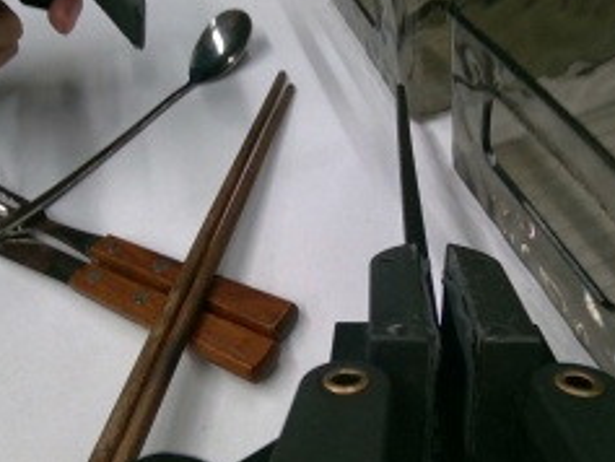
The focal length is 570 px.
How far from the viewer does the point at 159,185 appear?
11.22 inches

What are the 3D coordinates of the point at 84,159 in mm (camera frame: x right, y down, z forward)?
(-115, -37, 310)

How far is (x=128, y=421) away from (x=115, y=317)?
0.066 meters

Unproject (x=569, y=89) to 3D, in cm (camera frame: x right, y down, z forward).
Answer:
(11.8, -6.4, 24.4)

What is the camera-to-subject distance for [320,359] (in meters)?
0.201

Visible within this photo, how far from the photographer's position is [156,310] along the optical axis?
21.8 cm

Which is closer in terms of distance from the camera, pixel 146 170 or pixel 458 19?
pixel 458 19

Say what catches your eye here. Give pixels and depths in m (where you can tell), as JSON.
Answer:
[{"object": "spoon", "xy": [214, 45], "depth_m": 0.327}, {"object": "stick", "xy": [406, 159]}]

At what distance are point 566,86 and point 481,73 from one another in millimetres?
80

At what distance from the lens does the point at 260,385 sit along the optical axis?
20.1 centimetres

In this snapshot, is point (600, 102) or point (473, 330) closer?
point (473, 330)

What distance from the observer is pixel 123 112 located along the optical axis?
33.2cm

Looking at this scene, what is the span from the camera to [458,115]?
223mm

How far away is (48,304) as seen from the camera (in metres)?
0.248

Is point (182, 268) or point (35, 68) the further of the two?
point (35, 68)

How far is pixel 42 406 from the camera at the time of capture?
0.215 m

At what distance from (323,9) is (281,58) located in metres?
0.057

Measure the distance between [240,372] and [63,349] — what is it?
8.1 centimetres
